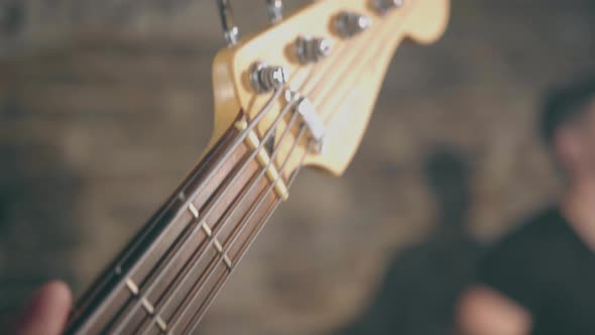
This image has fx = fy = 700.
Query: What distance separates the tuning peg at pixel column 351, row 23 from the camera (mm)? Tell me briefly.
Result: 382 mm.
Query: Is the spot at column 304, row 117 or the spot at column 434, row 10 the nearer one? Tell me briefly.
Result: The spot at column 304, row 117, it seems.
Query: Camera distance of the spot at column 210, row 168 (mm)? Tell me briefly.
Result: Estimated at 315 mm.
Query: Give me the depth of the spot at column 228, row 247. (in mm) Tell me briefly.
Result: It's roughly 327 mm from the lens.
Query: How far is the spot at column 304, row 117 located from the tuning peg at pixel column 351, row 23 (mm)? Tell me briefly.
Result: It's about 62 mm.
Query: how far between the spot at column 210, row 168 and the spot at column 434, row 10
(in mm) Tell me briefly.
Result: Best guess: 228 mm.
